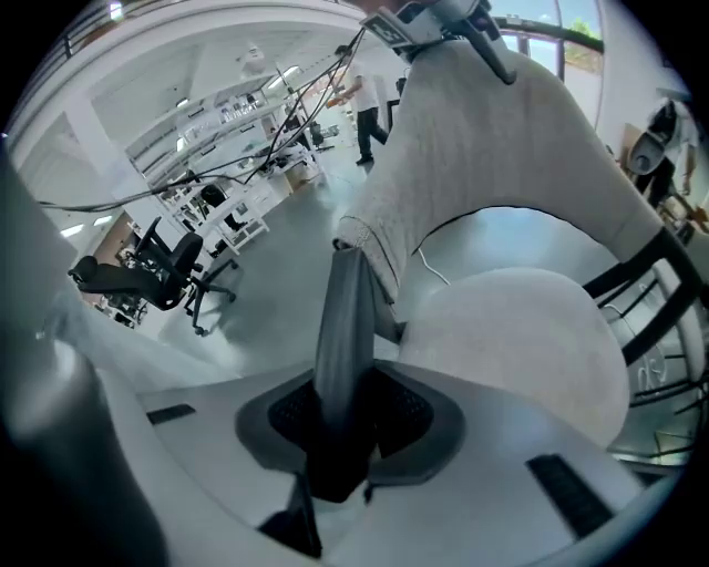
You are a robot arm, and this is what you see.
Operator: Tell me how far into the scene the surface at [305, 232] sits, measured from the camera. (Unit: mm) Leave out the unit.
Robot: 1369
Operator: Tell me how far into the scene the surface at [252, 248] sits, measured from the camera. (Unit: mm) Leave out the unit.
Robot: 1495
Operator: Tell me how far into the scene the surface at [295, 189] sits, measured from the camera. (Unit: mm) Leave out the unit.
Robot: 2260
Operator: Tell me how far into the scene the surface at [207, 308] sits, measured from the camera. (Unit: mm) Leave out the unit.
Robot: 1145
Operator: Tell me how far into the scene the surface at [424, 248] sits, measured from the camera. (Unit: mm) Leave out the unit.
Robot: 887
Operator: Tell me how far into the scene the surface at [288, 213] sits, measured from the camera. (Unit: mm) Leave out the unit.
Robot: 1755
